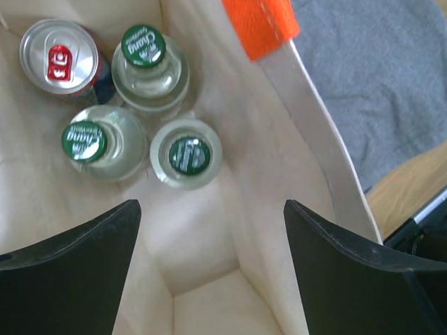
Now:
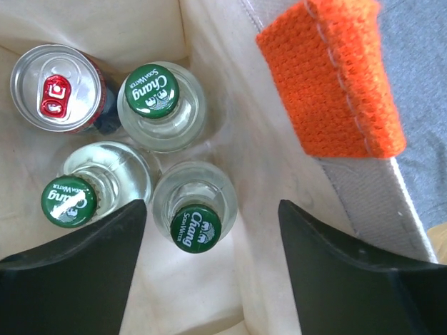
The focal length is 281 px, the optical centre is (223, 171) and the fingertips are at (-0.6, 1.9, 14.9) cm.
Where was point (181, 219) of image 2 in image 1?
[176, 149]
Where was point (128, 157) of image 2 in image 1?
[126, 117]
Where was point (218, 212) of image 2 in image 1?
[207, 145]
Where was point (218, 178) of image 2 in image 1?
[203, 128]
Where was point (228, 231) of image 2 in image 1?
[216, 171]
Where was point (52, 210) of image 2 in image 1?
[71, 148]
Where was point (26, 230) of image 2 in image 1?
[46, 175]
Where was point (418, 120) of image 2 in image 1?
[372, 75]
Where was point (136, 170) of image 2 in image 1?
[135, 129]
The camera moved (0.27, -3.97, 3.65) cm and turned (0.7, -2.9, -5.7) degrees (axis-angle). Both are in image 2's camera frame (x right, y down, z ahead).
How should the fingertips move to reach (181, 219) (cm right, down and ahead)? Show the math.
Same point in image 1: (176, 149)
Lens distortion: small
With the camera's turn undone = (176, 149) rotated by (-0.7, 2.9, 5.7) degrees = (193, 149)
Disparity in y = 149 − 219 = -70 px
Pixels from centre = 149 − 171 = -22 px
Depth = (focal length × move down − pixels from centre × move ahead) / disparity = (281 × (-3.97) − (-22) × 3.65) / (-70) = (-1115.57 − (-80.3)) / (-70) = -1035.27 / (-70) = 14.8 cm
Right of the camera = (x − centre x) × depth / focal length = (181 − 223) × 14.8 / 281 = -2.2 cm
Down from the camera = (y − centre y) × depth / focal length = (219 − 171) × 14.8 / 281 = 2.5 cm
Offset = (right, down, depth) − fingertips = (-2.2, 2.5, 14.8) − (-0.6, 1.9, 14.9) = (-1.6, 0.6, -0.1) cm
Would the fingertips close on that exact spot? yes
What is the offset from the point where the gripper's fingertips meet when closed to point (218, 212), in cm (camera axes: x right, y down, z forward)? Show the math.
Same point in image 1: (207, 145)
Lens distortion: small
With the camera's turn undone = (207, 145) rotated by (-0.7, 2.9, 5.7) degrees = (224, 148)
Disparity in y = 148 − 212 = -64 px
Pixels from centre = 148 − 171 = -23 px
Depth = (focal length × move down − pixels from centre × move ahead) / disparity = (281 × (-3.97) − (-23) × 3.65) / (-64) = (-1115.57 − (-83.95)) / (-64) = -1031.62 / (-64) = 16.1 cm
Right of the camera = (x − centre x) × depth / focal length = (218 − 223) × 16.1 / 281 = -0.3 cm
Down from the camera = (y − centre y) × depth / focal length = (212 − 171) × 16.1 / 281 = 2.3 cm
Offset = (right, down, depth) − fingertips = (-0.3, 2.3, 16.1) − (-0.6, 1.9, 14.9) = (0.3, 0.4, 1.2) cm
Would the fingertips close on that exact spot? maybe
